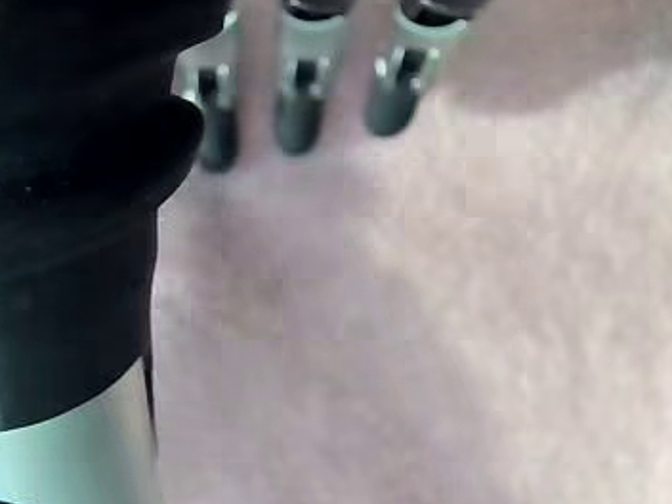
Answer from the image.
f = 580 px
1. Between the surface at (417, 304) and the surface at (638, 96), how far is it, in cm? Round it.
11
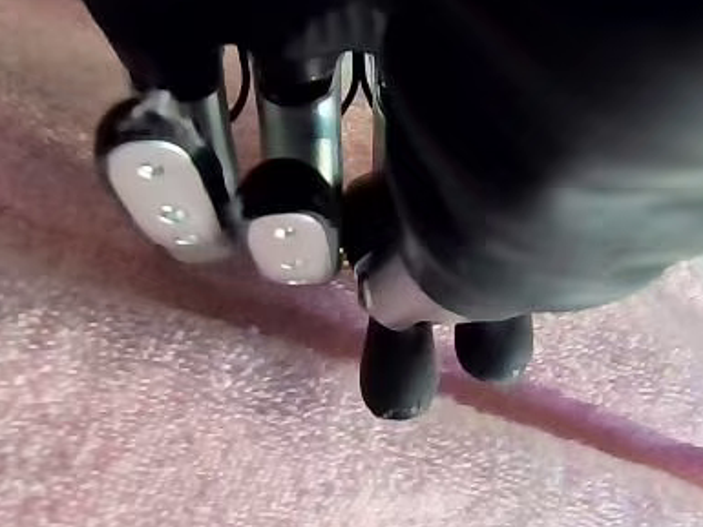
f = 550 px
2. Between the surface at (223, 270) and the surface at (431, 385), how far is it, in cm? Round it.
6
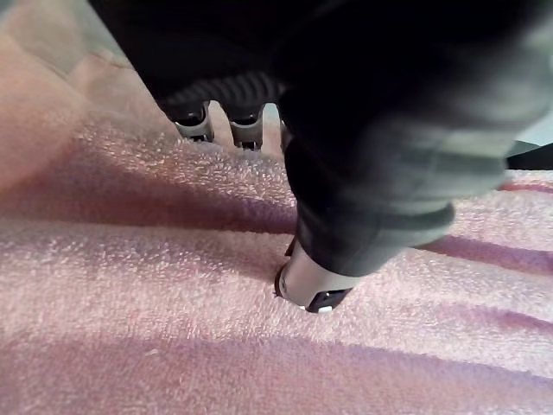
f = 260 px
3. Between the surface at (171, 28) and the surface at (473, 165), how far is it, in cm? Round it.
8
